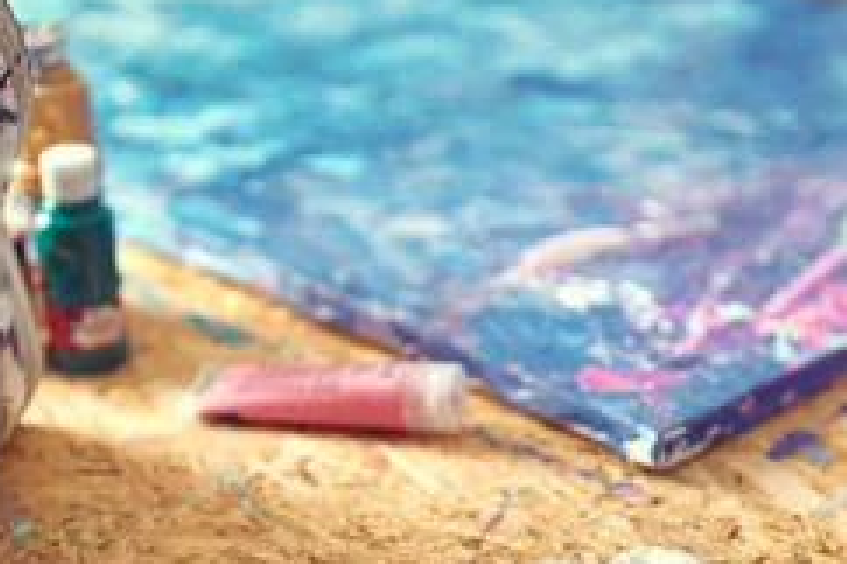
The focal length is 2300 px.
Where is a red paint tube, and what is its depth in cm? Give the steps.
Position in the image: (334, 397)
Endpoints: (197, 394), (463, 397)
Size in the image = sqrt((463 - 197)^2 + (397 - 394)^2) = 266 px
Real size: about 10.5 cm
Distance = focal length * real size / size in the image = 2300 * 10.5 / 266 = 90.8 cm
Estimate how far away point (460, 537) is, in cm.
83.9
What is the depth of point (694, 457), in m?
0.893
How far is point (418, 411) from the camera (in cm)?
90.2
